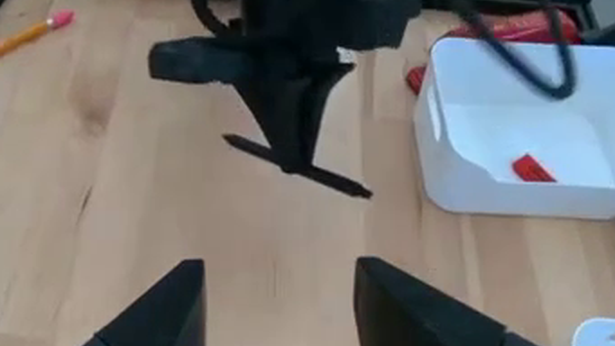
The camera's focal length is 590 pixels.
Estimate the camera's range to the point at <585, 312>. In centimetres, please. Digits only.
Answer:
49.6
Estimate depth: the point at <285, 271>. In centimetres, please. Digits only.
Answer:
47.6
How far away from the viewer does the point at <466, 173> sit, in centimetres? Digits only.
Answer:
48.3
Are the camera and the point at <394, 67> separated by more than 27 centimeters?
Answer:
Yes
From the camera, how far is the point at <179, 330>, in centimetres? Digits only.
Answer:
7.4
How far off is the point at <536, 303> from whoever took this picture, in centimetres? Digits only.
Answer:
49.4
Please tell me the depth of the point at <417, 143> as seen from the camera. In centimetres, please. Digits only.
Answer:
56.7
